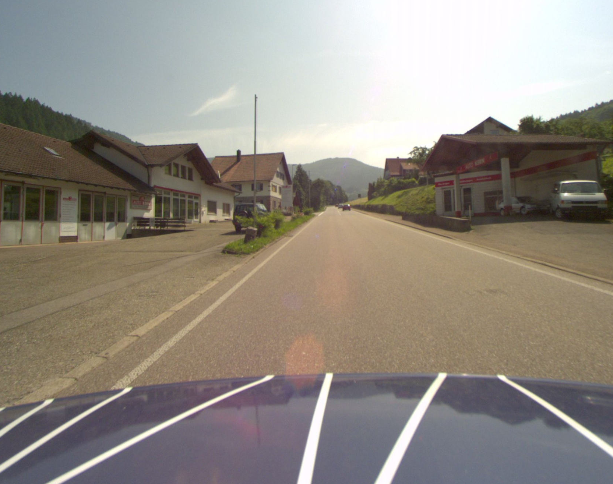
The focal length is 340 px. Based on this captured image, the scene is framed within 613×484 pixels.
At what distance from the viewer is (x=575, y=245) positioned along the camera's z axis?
9871 millimetres

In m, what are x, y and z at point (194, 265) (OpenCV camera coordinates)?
(-3.34, 0.65, 10.55)

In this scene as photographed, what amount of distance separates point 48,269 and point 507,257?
13087 mm

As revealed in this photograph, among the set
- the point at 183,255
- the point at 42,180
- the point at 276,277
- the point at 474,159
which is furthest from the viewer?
the point at 474,159

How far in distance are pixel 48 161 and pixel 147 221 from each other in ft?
22.0

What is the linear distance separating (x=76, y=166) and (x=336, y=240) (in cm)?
1821

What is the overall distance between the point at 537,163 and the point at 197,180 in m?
30.0

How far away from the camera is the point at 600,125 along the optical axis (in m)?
48.3

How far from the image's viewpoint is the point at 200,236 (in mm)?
20167

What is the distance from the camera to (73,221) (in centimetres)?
2019

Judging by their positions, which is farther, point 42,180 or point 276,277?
point 42,180

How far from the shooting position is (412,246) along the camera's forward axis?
12212 millimetres

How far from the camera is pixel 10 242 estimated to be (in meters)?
16.9

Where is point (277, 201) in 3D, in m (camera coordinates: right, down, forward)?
(-4.95, -7.35, 59.82)

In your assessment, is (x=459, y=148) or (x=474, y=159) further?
(x=474, y=159)

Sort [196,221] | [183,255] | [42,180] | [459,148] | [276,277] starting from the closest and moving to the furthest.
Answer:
[276,277] → [183,255] → [42,180] → [459,148] → [196,221]

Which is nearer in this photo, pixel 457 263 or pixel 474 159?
pixel 457 263

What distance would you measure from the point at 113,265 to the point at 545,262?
1223 cm

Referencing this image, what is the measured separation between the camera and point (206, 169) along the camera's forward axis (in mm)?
33654

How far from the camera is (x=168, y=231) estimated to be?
24503 mm

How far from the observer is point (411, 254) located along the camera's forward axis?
10366 millimetres

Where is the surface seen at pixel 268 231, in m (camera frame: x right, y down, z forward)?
(-1.55, -0.49, 14.42)

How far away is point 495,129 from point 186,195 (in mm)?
48013
